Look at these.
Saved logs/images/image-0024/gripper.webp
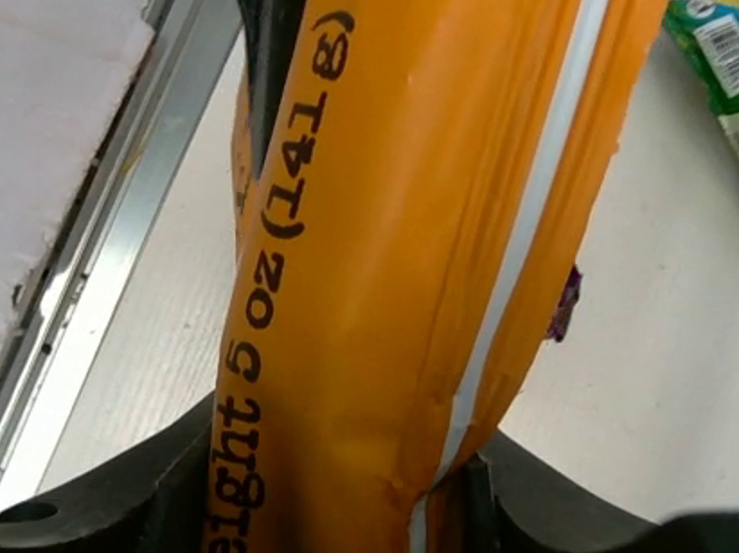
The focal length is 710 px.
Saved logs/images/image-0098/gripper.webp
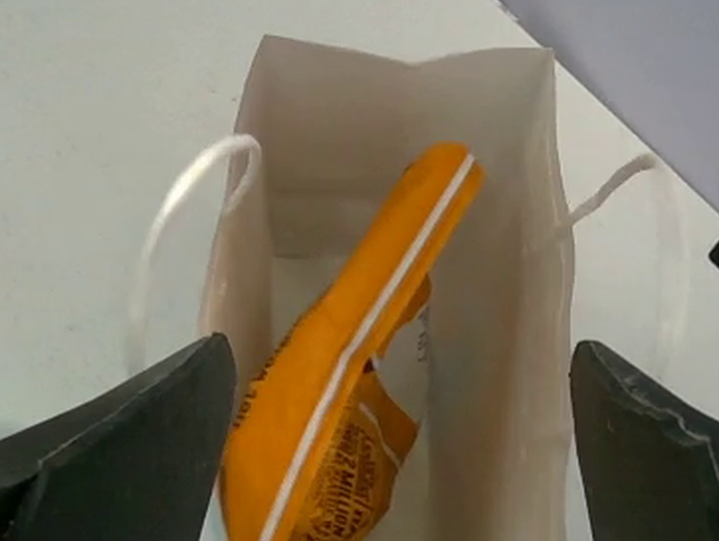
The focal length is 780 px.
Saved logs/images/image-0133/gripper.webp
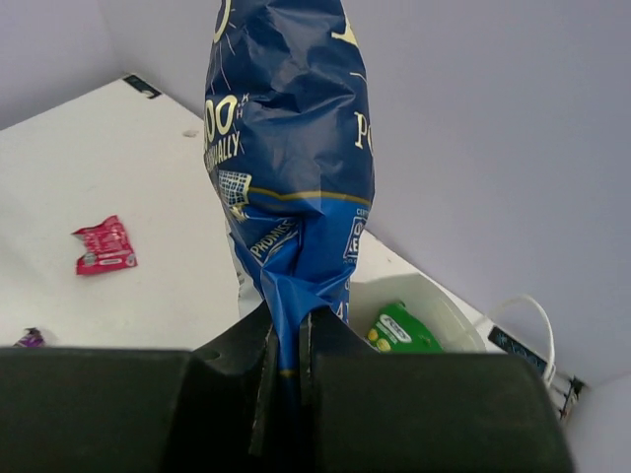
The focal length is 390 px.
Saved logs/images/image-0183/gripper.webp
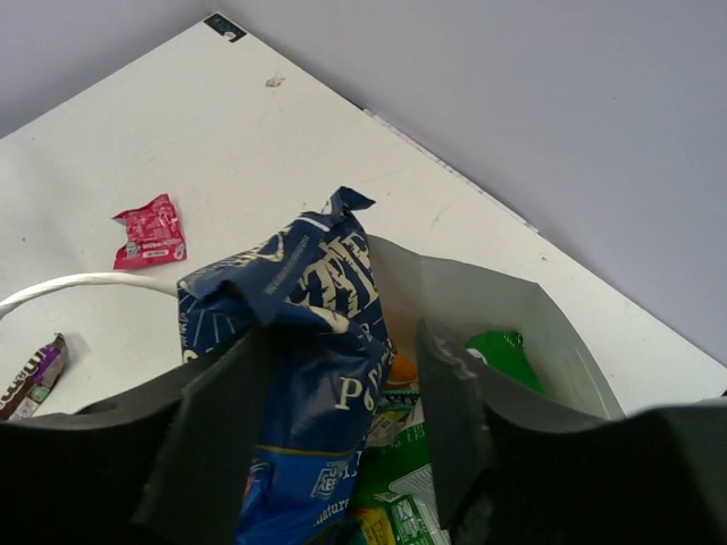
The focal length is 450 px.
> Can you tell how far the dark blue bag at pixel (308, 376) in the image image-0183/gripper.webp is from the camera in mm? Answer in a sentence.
The dark blue bag at pixel (308, 376) in the image image-0183/gripper.webp sits about 147 millimeters away.
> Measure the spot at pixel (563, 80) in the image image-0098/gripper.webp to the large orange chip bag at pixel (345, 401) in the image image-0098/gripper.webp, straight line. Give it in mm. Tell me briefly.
roughly 433 millimeters
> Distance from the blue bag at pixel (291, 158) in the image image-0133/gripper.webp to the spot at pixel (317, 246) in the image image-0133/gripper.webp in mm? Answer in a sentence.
It's about 25 millimeters.
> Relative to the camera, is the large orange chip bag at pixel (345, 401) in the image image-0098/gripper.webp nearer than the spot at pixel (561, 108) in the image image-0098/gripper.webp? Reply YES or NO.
YES
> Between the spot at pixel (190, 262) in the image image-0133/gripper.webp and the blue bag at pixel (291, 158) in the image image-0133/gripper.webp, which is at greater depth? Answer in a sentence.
That would be the spot at pixel (190, 262) in the image image-0133/gripper.webp.
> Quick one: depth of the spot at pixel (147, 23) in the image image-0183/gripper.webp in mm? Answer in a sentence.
It's 824 millimeters away.
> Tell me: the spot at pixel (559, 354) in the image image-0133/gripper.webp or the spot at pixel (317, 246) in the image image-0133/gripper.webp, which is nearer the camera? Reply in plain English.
Looks like the spot at pixel (317, 246) in the image image-0133/gripper.webp.
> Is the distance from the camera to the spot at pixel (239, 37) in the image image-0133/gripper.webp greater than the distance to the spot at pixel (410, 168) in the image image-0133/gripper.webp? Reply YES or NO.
NO
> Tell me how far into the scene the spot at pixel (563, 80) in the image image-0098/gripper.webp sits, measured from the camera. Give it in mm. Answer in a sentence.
I'd estimate 609 millimeters.
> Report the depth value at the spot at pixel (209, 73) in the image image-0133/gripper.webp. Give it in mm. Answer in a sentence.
It's roughly 115 millimeters from the lens.
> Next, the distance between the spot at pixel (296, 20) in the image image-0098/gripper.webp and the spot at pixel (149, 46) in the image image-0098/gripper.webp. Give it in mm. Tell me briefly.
Just about 108 millimeters.
